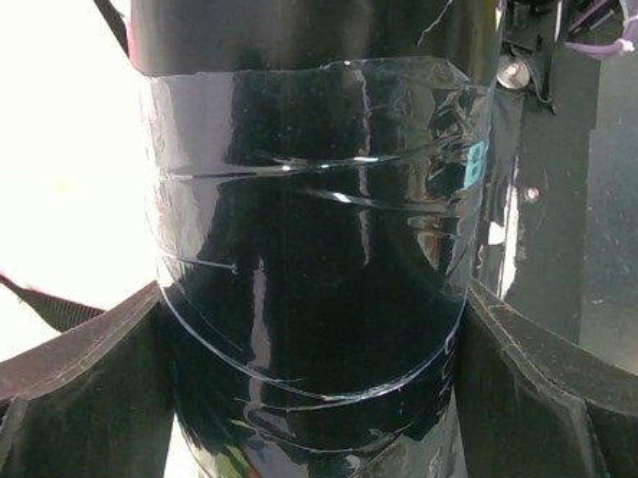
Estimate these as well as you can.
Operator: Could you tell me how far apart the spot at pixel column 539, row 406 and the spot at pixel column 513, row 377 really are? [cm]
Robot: Looks like 1.1 cm.
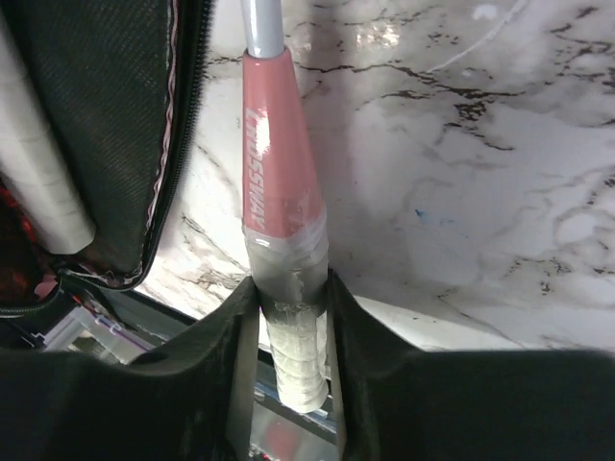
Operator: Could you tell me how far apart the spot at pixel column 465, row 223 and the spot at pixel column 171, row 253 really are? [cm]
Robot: Looks like 17.4 cm.
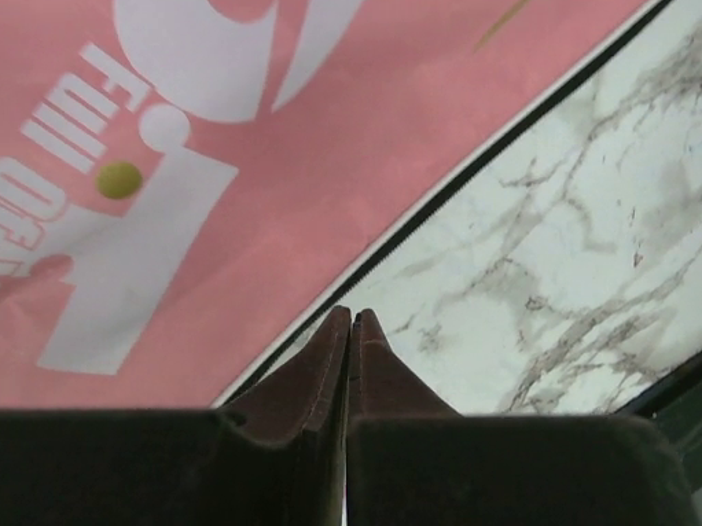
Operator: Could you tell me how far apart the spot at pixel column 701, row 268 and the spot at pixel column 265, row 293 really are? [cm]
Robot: Looks like 27.2 cm.
